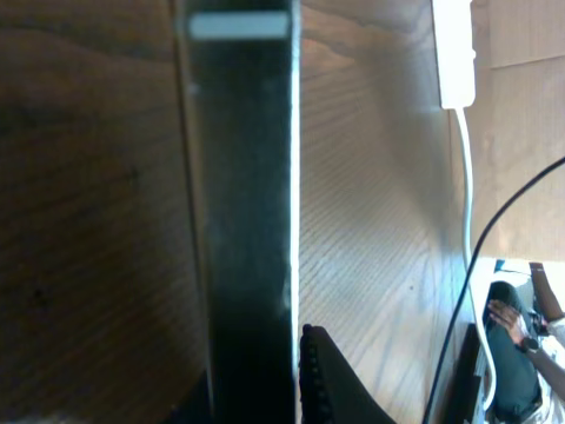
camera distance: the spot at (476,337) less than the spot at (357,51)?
no
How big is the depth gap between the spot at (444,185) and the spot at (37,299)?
33.4 centimetres
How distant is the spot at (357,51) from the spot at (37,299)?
21.1 centimetres
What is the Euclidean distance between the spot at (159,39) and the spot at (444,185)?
37.5 centimetres
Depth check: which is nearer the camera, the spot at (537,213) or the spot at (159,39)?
the spot at (159,39)
